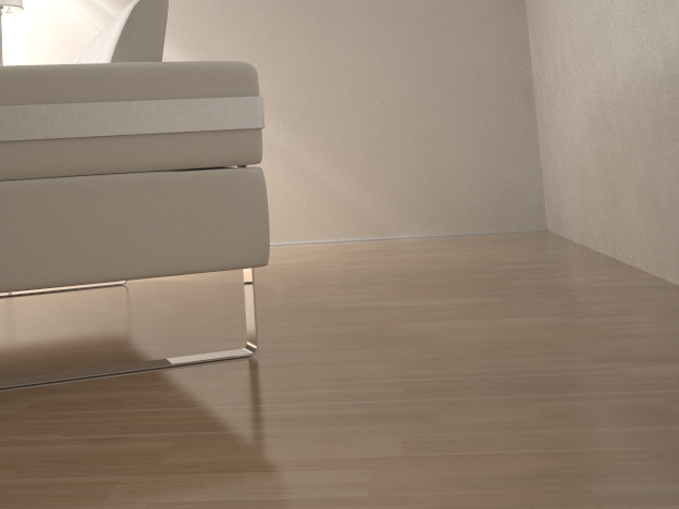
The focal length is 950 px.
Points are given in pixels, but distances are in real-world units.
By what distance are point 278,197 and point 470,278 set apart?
1.71 m

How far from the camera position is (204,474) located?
125 cm

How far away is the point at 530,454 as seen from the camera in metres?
1.27

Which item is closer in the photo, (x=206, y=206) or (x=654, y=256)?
(x=206, y=206)

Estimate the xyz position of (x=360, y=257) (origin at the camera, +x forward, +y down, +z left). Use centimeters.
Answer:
(375, 1, -8)

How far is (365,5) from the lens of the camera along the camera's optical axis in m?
4.38

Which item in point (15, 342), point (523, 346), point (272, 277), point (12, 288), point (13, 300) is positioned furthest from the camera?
point (272, 277)

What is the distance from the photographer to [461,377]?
169 centimetres

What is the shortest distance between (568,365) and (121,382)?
2.58 feet

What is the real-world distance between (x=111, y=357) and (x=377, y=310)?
707mm

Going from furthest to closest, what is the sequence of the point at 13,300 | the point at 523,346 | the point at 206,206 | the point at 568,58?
the point at 568,58 > the point at 13,300 > the point at 523,346 > the point at 206,206

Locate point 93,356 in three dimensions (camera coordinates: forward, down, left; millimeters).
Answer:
(2044, 210, 516)

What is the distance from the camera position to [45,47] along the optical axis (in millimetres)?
4451

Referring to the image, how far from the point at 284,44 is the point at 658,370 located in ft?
10.1

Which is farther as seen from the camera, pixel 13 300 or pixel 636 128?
pixel 13 300

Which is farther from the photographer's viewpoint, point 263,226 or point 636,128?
point 636,128

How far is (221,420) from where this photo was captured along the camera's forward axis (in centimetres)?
149

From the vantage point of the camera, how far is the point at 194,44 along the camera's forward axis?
4425mm

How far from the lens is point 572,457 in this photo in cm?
125

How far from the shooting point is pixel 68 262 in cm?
167

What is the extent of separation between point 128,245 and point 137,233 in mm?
26

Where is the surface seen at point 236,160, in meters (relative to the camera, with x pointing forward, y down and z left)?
(1.78, -0.17, 0.19)

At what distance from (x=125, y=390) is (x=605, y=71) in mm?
1985
